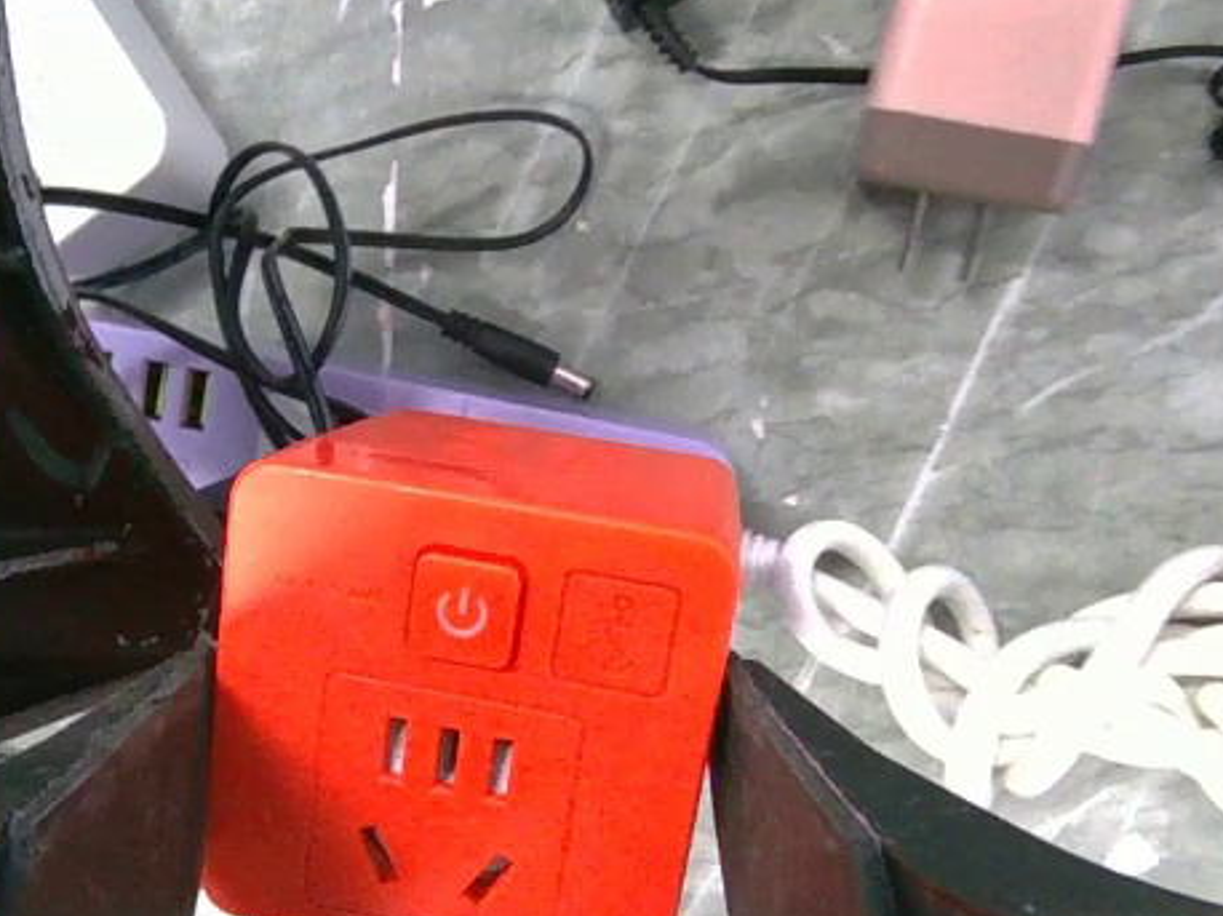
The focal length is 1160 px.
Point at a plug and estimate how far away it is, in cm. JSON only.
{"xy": [1002, 36], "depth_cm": 20.9}
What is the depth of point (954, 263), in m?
0.243
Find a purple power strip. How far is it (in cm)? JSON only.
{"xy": [185, 391], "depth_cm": 24.1}
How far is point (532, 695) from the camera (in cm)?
13.1
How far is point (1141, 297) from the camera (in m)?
0.238
